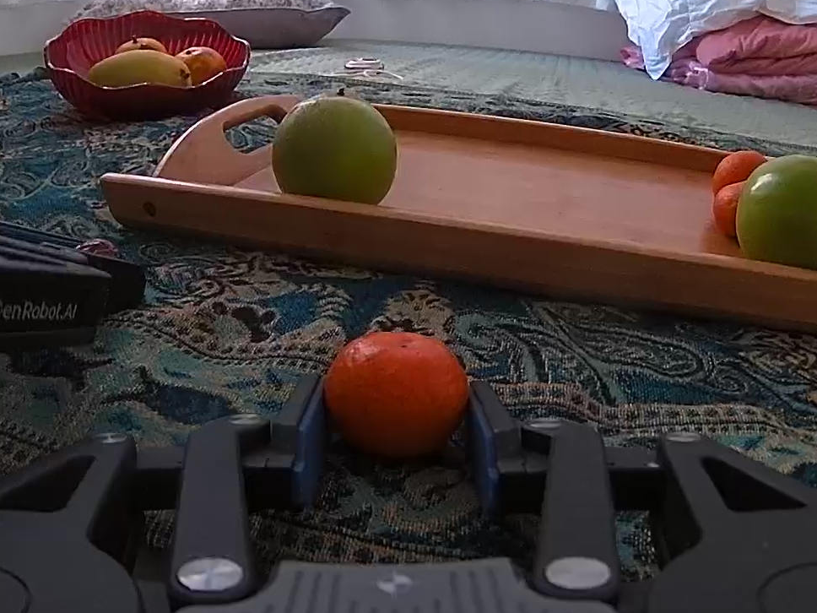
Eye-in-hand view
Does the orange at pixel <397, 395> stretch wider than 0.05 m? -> No.
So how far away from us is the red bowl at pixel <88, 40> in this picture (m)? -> 0.611 m.
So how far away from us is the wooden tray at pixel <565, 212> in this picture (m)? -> 0.316 m.
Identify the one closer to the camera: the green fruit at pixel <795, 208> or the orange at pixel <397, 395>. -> The orange.
